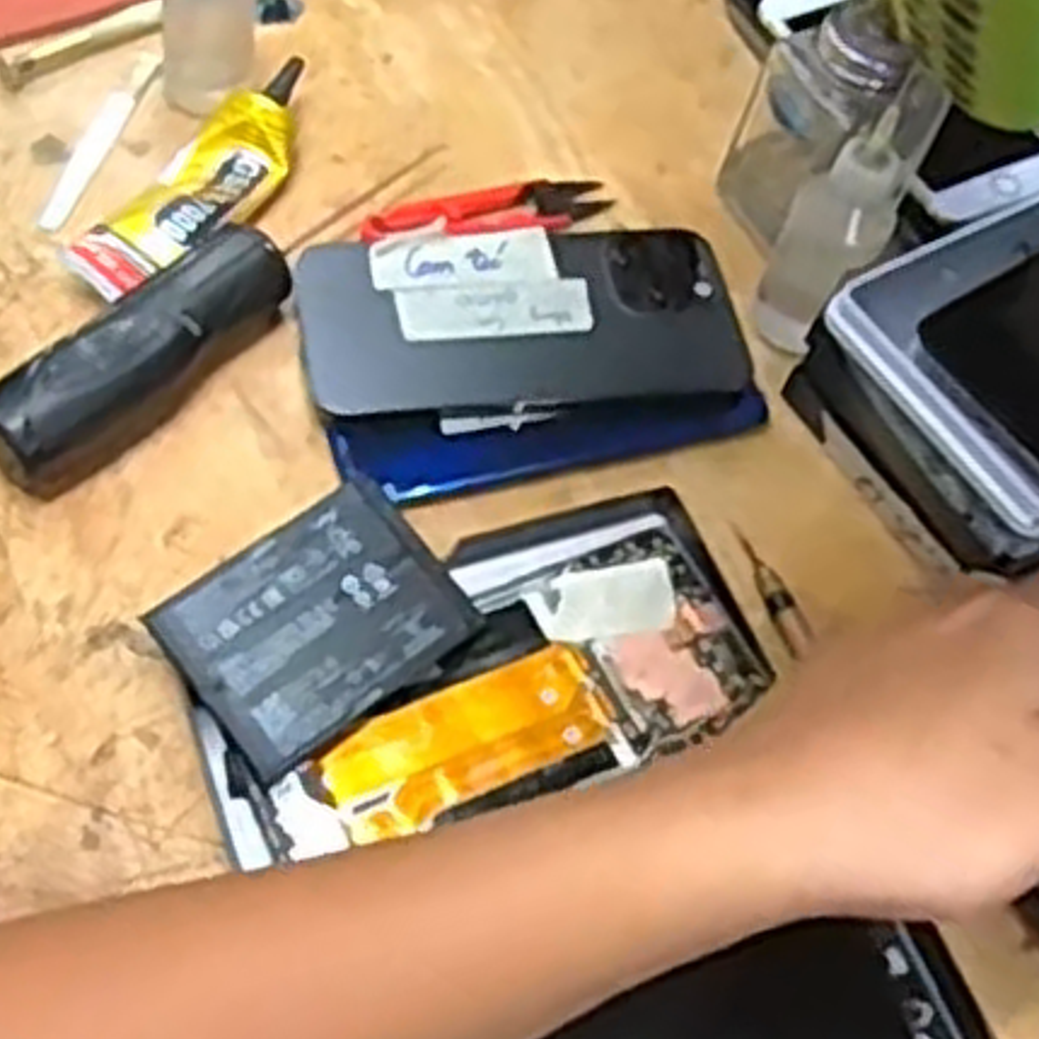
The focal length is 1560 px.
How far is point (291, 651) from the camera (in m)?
0.482
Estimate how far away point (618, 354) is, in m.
0.569
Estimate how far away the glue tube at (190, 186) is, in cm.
60.0
